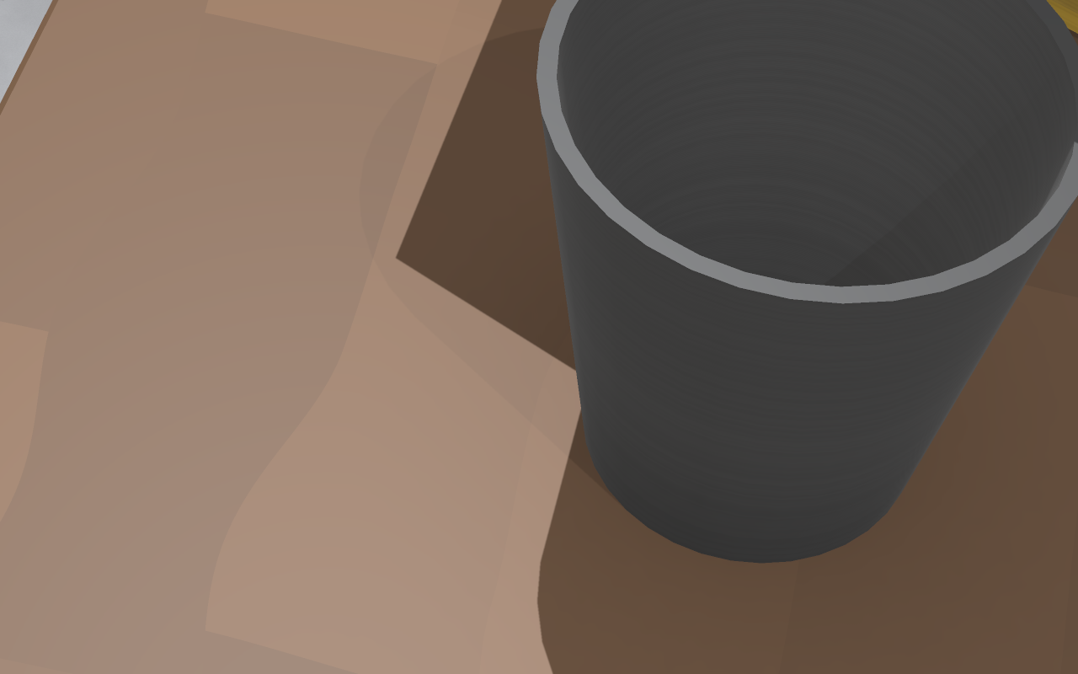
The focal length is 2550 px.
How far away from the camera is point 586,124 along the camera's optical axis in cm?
40.5

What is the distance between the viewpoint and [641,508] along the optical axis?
0.429 meters

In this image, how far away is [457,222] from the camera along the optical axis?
47.2cm

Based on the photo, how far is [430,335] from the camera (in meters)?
0.456

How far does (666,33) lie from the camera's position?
413 mm

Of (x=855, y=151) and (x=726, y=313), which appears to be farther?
(x=855, y=151)

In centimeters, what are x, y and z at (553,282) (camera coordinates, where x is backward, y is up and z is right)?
(-46.5, 1.0, 0.3)

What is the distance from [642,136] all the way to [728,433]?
6.0 centimetres

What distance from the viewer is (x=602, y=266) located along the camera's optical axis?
37.5cm

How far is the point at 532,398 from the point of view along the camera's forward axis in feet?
1.470

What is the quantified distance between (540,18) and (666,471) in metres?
0.129

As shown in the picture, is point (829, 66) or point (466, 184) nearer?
point (829, 66)

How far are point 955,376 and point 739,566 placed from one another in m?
0.059

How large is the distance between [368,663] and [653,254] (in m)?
0.095

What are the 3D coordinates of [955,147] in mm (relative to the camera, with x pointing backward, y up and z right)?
(-418, 31, 68)

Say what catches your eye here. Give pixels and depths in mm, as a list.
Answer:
- cup [795, 195]: 444 mm

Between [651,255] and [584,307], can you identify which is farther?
[584,307]

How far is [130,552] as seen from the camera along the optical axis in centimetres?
42.4
